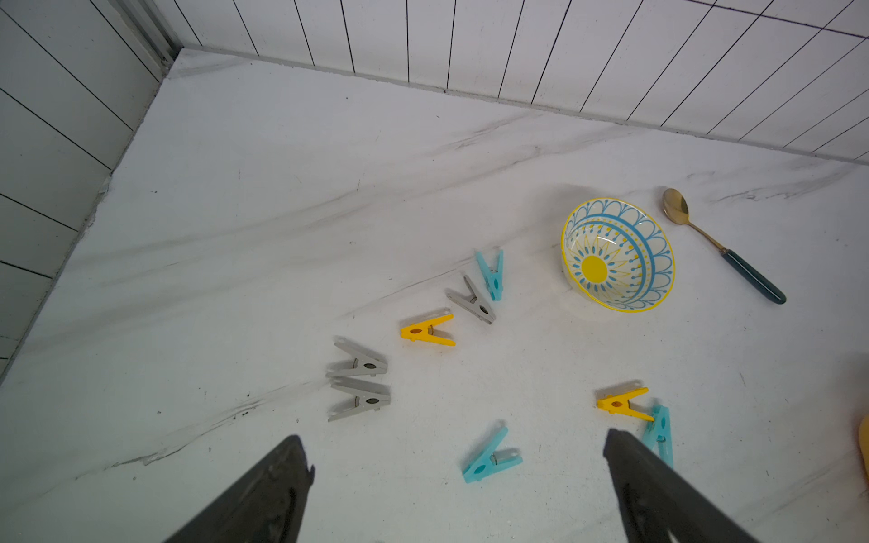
Operator question: is the teal clothespin seen at (487,456) to the gripper's left in this view? Answer in JSON.
=> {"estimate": false}
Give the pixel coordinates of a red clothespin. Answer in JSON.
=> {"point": null}
